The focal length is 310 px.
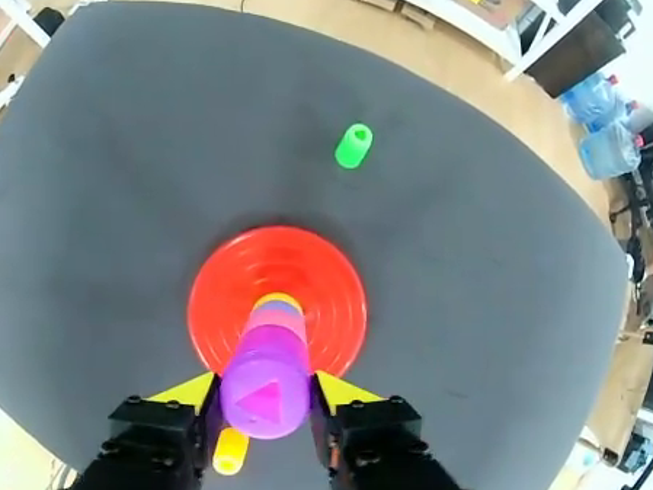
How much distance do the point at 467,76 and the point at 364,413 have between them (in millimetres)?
1483

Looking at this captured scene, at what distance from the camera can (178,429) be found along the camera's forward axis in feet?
0.23

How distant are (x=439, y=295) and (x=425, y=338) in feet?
0.16

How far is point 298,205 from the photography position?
30.2 cm

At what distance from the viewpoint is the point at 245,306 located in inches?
10.37

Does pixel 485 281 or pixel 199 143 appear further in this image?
pixel 485 281

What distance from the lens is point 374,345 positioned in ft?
0.99

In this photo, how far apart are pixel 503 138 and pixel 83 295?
21.86 inches

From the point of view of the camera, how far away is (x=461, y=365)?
1.035ft

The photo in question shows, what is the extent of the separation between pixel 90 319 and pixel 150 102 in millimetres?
260

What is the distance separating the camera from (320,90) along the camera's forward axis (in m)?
0.32

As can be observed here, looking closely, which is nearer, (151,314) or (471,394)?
(151,314)

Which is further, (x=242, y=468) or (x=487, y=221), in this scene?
(x=487, y=221)

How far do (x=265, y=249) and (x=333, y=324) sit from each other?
0.09m

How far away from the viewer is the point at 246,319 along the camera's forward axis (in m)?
0.26

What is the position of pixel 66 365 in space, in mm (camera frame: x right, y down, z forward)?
(-303, 142, 245)

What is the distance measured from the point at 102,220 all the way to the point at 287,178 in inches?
8.18

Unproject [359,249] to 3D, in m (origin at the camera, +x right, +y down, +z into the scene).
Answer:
(0.034, 0.004, 0.308)

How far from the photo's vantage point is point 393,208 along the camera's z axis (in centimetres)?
31.7

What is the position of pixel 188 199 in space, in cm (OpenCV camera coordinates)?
(-13.8, -4.7, 28.7)

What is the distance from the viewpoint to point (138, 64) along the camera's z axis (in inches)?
11.33
